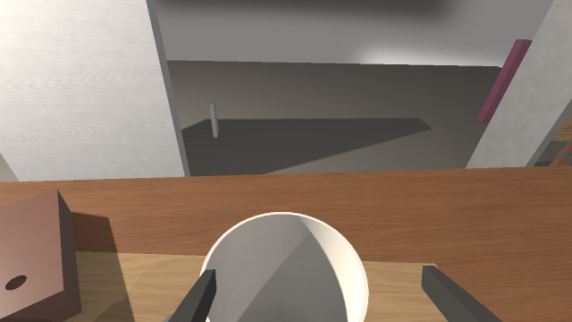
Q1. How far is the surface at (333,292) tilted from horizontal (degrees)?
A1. 89

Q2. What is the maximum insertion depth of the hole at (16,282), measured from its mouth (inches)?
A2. 0.3

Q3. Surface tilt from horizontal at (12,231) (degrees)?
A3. 0

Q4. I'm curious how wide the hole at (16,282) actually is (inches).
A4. 0.5

